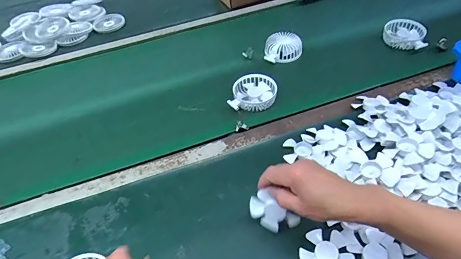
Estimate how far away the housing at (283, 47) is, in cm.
79.7
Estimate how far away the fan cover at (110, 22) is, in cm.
94.3
